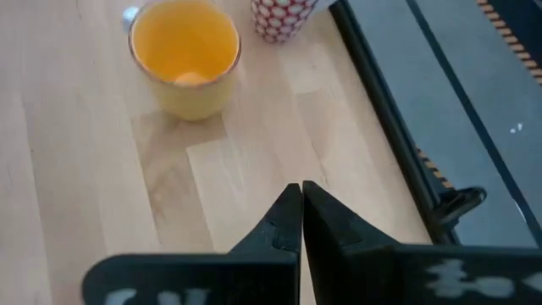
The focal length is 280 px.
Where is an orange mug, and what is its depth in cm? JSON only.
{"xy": [183, 34], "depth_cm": 25.5}
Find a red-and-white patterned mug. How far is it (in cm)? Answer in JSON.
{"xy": [279, 15], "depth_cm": 30.1}
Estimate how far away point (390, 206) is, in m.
0.323
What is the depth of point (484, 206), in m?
1.336
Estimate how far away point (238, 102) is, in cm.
32.1
